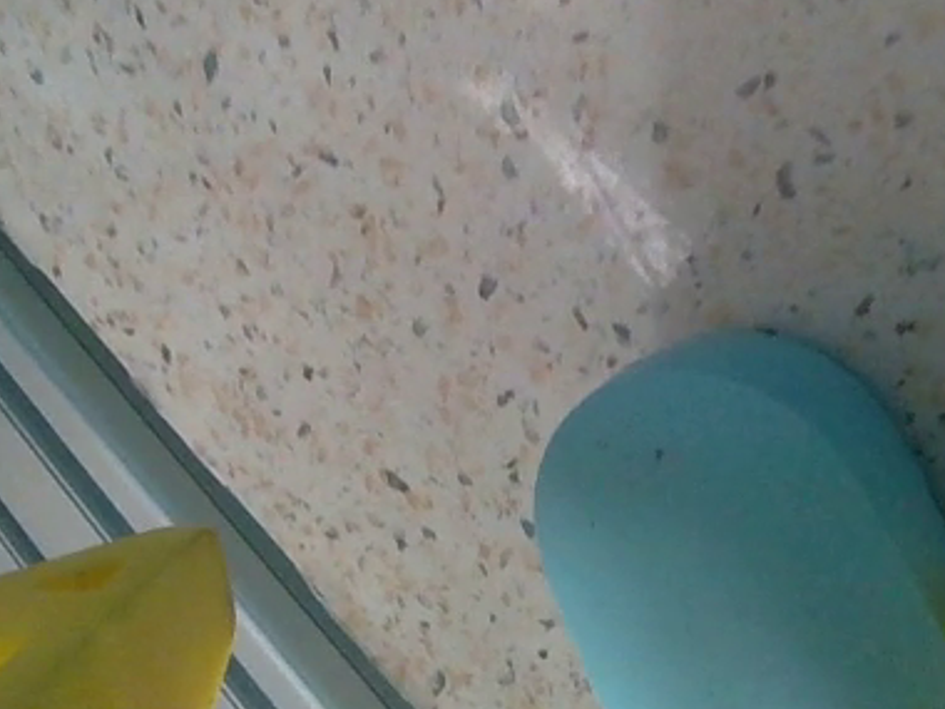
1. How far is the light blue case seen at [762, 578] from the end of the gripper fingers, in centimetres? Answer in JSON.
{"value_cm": 1.5}
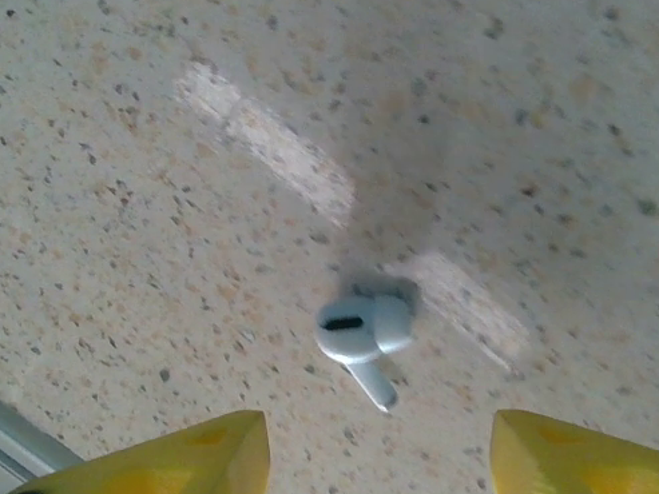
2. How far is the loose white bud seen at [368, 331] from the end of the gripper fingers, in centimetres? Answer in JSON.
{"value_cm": 2.8}
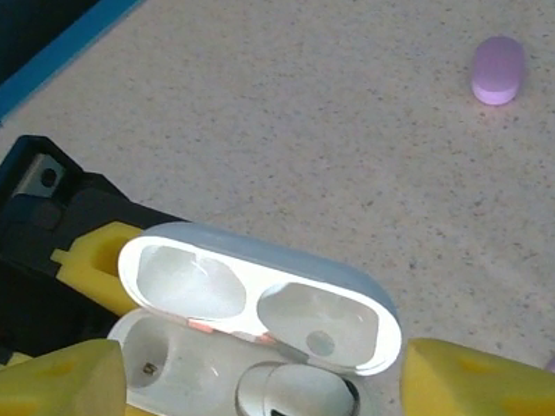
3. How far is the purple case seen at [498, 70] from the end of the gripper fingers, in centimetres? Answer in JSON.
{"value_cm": 43.2}
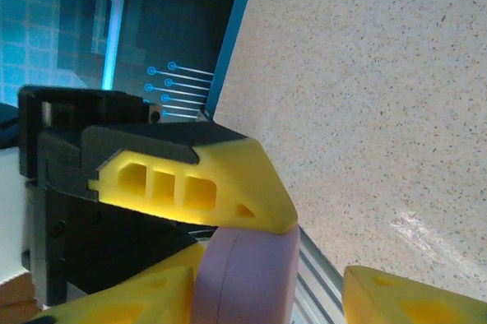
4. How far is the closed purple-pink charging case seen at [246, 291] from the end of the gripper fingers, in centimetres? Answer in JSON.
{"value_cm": 1.0}
